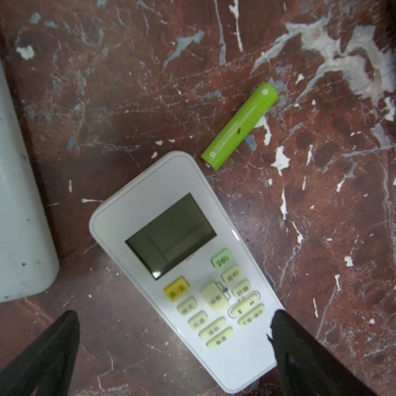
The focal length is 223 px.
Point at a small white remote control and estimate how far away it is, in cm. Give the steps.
Position in the image: (188, 274)
Opposite edges: (155, 311), (244, 242)
Apparent span = √((244 - 155)² + (311 - 242)²) = 113 px
Real span ≈ 5.4 cm
Distance = focal length · real span / apparent span = 223 · 5.4 / 113 = 10.7 cm
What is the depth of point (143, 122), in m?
0.10
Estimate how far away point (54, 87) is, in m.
0.10
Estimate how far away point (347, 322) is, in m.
0.15
